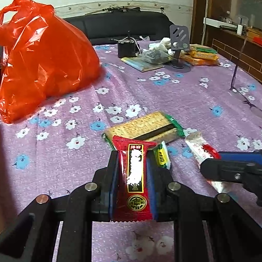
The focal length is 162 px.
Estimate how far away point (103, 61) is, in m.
0.460
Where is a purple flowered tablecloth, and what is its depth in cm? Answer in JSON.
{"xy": [185, 99], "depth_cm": 30.8}
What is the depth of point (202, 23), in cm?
138.3
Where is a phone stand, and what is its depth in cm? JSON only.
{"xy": [178, 41], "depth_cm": 40.7}
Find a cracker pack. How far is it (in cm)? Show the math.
Location: (146, 126)
Opposite edges: (105, 129), (180, 126)
Size in pixels = √((180 - 105)² + (129 - 126)²) = 75 px
Actual size ≈ 10.6 cm
Depth = focal length · actual size / size in pixels = 162 · 10.6 / 75 = 22.9 cm
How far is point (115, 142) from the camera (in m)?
0.122
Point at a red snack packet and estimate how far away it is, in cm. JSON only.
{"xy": [134, 180], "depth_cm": 10.1}
